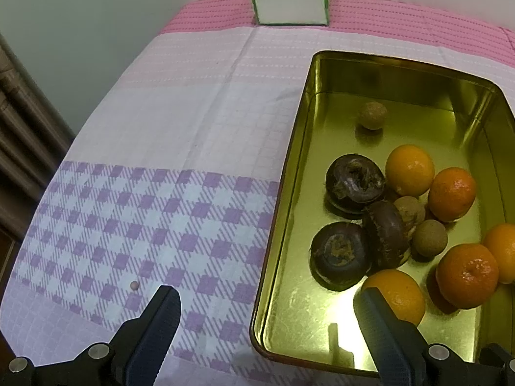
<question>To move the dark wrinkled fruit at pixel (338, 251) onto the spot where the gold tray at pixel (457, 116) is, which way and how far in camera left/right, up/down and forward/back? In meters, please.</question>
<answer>0.140 m right, then 0.113 m up, then 0.065 m forward.</answer>
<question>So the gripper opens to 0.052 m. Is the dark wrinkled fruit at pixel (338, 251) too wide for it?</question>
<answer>No.</answer>
